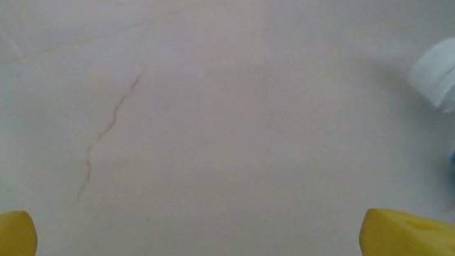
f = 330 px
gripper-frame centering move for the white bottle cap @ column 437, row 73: right 113mm / up 21mm
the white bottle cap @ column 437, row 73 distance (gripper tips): 136mm
